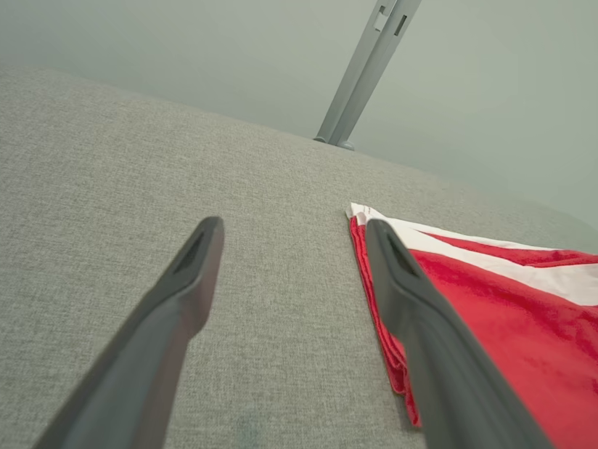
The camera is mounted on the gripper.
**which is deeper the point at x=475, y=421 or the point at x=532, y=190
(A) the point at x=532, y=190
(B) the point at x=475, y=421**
A

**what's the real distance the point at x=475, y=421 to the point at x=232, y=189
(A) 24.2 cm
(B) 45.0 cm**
A

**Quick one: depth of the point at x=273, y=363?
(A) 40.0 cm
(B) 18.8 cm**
B

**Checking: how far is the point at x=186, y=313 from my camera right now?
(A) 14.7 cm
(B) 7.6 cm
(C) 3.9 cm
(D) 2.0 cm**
B

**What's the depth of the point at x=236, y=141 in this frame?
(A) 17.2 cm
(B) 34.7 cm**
B

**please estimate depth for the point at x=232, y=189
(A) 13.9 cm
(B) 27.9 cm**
B

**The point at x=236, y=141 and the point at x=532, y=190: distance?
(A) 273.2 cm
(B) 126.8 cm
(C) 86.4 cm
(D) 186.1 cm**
C

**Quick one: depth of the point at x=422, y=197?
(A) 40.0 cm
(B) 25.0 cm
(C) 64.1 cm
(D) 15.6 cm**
A

